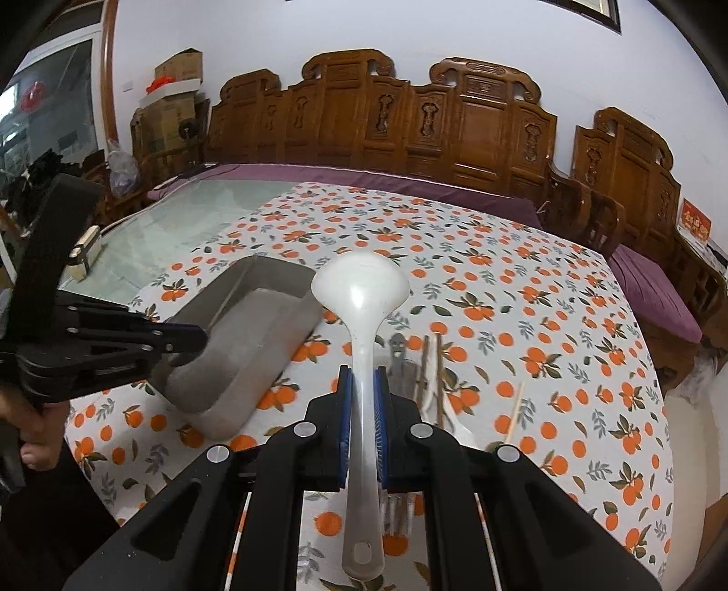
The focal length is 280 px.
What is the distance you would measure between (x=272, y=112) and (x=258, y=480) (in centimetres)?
180.5

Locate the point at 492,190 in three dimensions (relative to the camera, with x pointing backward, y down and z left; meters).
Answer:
(-1.081, -0.523, -0.585)

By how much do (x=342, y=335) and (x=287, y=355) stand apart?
68mm

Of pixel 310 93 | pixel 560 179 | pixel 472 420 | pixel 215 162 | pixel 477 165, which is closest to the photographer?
pixel 472 420

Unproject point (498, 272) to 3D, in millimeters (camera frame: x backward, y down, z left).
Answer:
(-420, -57, -223)

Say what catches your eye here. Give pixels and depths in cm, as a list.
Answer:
- purple bench cushion [409,181]: 111.7 cm
- white plastic ladle [359,282]: 15.5 cm
- tray [218,409]: 18.7 cm

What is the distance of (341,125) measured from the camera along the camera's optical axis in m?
1.22

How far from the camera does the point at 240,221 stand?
54.9 cm

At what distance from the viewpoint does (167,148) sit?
1.32 meters

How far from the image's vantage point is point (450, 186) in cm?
109.1

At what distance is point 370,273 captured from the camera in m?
0.16

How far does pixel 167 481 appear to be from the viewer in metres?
0.17

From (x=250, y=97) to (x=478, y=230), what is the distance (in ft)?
5.55

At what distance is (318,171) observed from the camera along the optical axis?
1226 millimetres

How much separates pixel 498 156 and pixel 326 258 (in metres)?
1.06

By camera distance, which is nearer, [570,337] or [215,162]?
[570,337]

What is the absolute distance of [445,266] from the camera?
0.43 m

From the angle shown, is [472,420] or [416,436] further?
[472,420]
